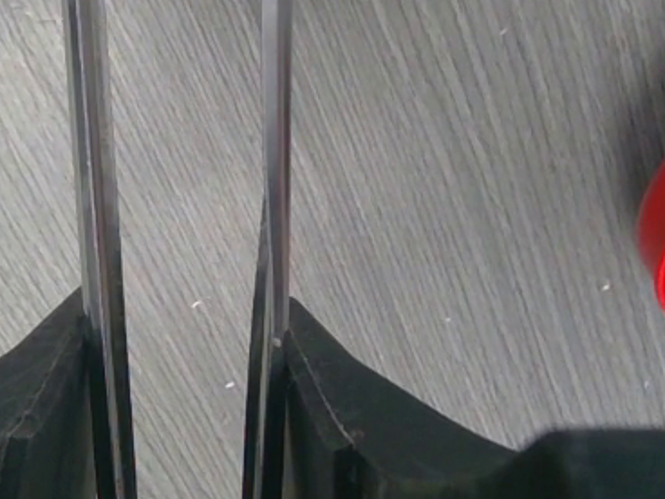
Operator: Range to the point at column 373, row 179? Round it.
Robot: Approx. 10 inches.
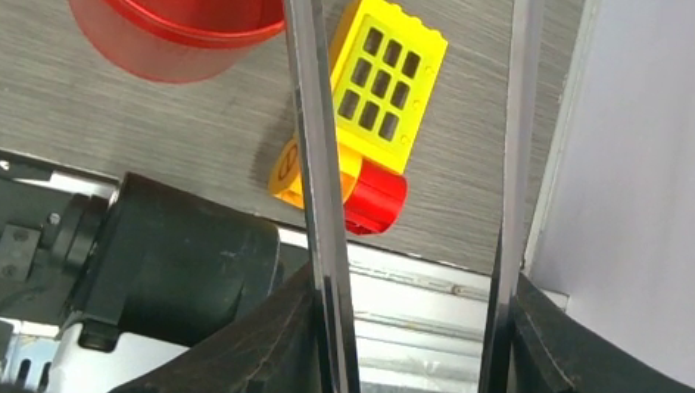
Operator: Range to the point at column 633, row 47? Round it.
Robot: Approx. 18 inches.
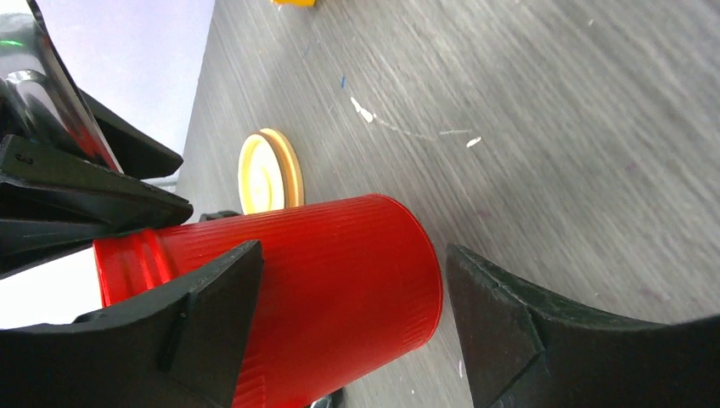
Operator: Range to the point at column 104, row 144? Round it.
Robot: Approx. 6 inches.
